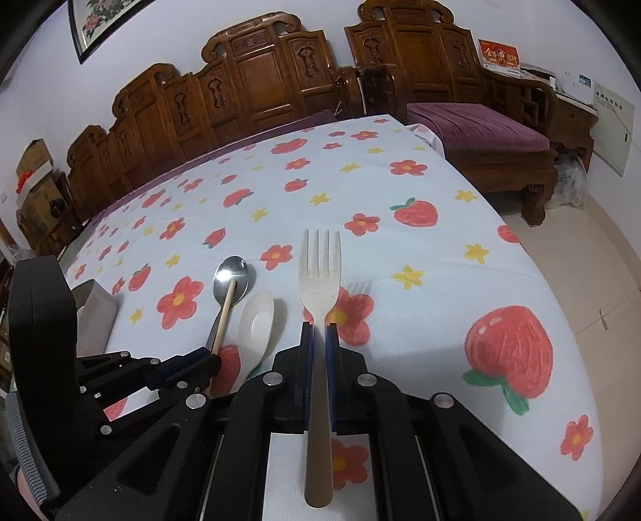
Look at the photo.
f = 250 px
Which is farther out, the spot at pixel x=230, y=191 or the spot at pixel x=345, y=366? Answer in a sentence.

The spot at pixel x=230, y=191, it's more distant.

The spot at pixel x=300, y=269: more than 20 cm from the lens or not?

no

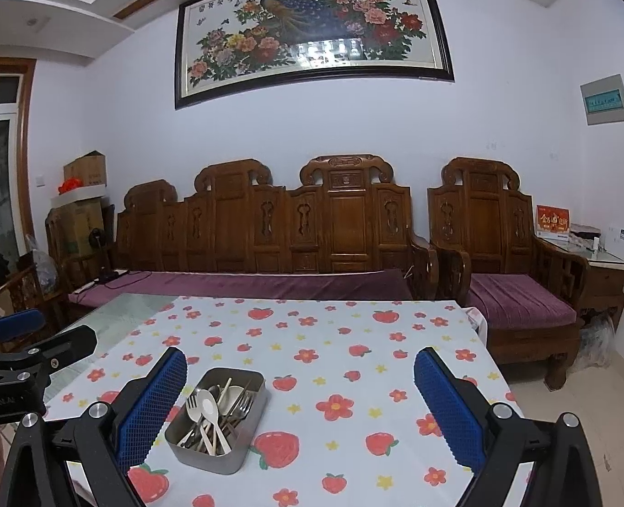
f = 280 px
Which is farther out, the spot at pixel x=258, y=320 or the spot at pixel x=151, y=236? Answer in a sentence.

The spot at pixel x=151, y=236, it's more distant.

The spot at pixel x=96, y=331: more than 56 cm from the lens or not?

yes

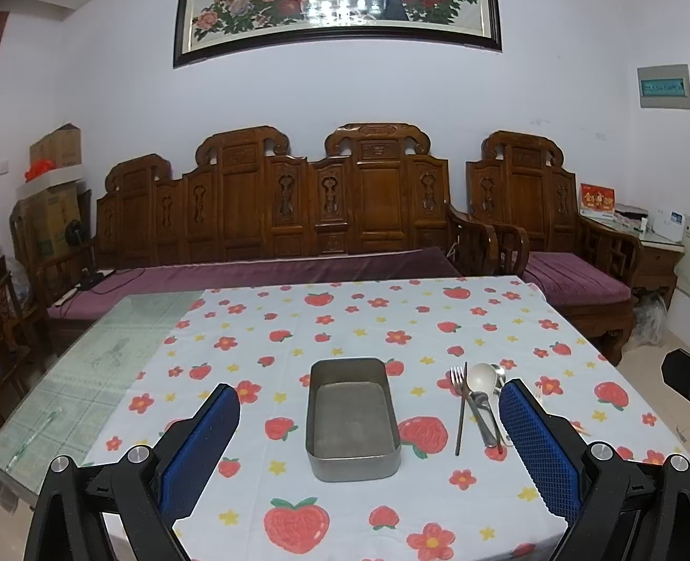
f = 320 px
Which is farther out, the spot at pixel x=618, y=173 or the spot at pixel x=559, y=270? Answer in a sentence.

The spot at pixel x=618, y=173, it's more distant.

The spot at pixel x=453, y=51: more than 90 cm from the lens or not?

yes

